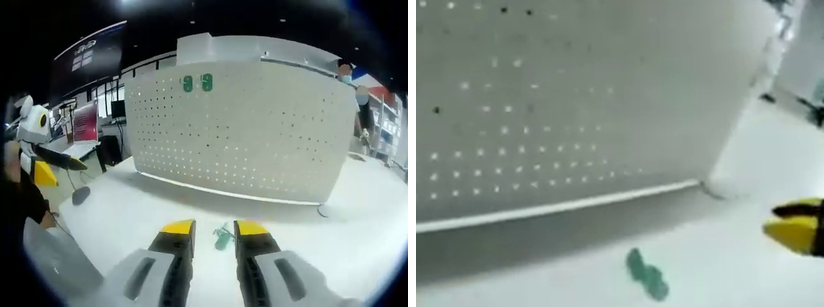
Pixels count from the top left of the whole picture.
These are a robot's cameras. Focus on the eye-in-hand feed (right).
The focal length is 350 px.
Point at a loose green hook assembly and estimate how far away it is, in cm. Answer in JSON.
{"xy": [648, 273], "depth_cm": 41.6}
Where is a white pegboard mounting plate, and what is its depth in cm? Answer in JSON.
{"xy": [472, 77], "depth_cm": 31.1}
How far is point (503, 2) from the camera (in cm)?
28.6
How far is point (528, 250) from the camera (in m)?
0.403
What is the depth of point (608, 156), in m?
0.486
